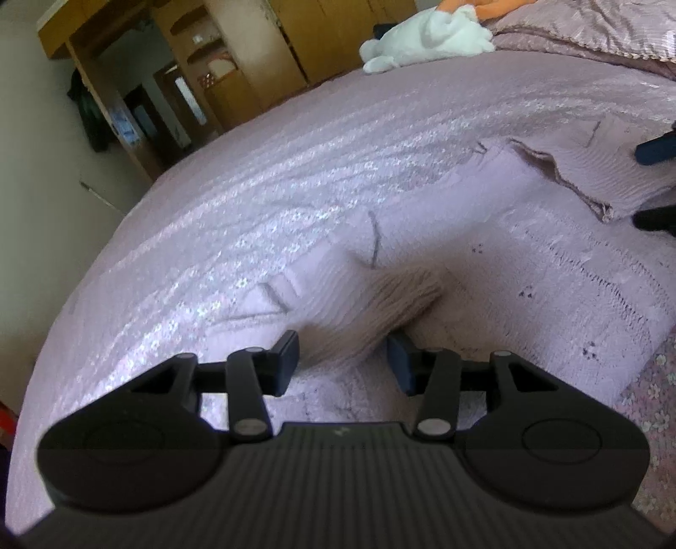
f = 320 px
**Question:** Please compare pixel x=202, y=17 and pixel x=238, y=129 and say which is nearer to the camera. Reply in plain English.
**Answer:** Pixel x=238, y=129 is the nearer one.

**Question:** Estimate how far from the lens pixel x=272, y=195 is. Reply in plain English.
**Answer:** 42.4 cm, roughly.

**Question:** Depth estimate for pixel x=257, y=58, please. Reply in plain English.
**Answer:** About 209.9 cm from the camera.

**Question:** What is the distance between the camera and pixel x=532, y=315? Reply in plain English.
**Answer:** 12.9 cm, roughly.

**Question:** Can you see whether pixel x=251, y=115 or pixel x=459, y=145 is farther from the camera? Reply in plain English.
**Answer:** Probably pixel x=251, y=115.

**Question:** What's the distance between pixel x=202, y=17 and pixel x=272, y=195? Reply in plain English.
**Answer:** Just about 285.9 cm.

